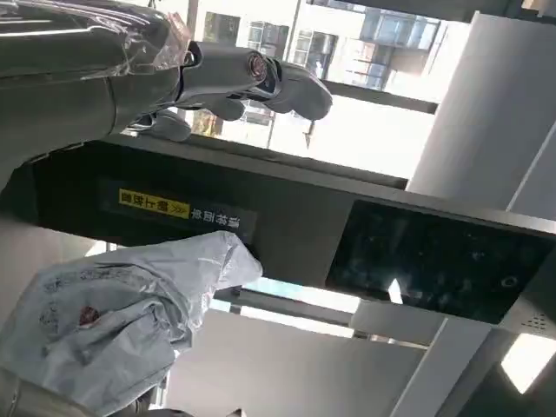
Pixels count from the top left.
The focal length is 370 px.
Q1. Measure longest side of the dark screen. Give it in mm.
A1. 226 mm.

Q2. From the camera, how far is the black stand, in mm?
A2. The camera is 466 mm from the black stand.

